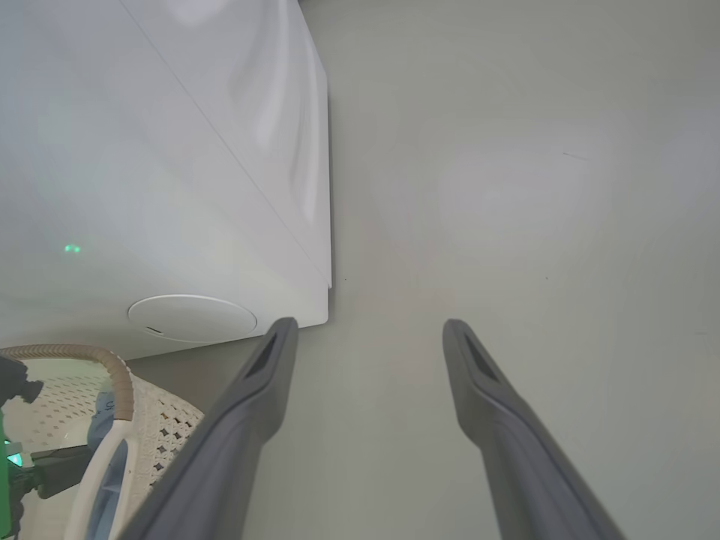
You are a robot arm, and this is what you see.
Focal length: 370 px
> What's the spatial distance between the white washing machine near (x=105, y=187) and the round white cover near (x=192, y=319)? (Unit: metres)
0.156 m
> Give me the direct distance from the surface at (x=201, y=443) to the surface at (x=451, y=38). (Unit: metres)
0.702 m
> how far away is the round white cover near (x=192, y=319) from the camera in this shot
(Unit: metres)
0.324 m
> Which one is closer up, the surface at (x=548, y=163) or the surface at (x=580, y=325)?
the surface at (x=580, y=325)
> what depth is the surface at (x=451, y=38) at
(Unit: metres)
0.612 m
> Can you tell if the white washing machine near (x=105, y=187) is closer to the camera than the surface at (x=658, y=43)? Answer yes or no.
yes
